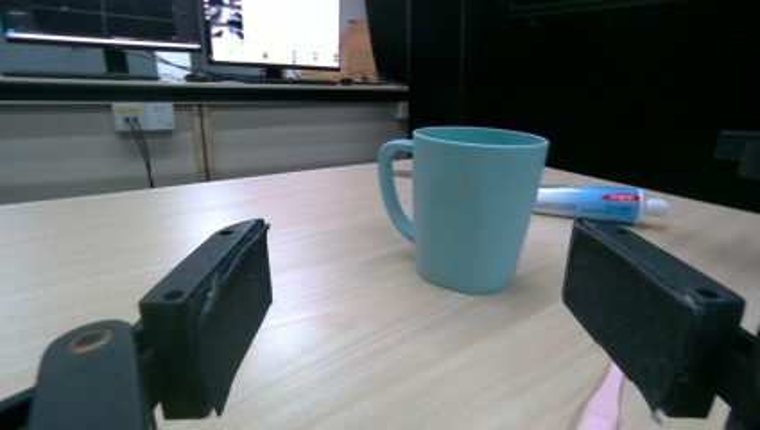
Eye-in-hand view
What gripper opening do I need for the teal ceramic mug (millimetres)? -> The physical width of the teal ceramic mug comes out to 106mm.
